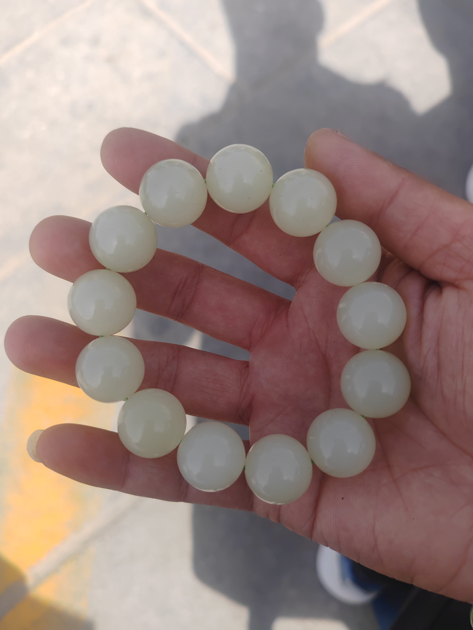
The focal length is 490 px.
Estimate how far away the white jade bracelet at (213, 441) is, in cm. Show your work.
Edge pixels: (256, 147), (256, 496)
Actual size ≈ 9.9 cm
Apparent size = 496 − 147 = 349 px
Depth = focal length × actual size ÷ apparent size = 490 × 9.9 ÷ 349 = 13.9 cm
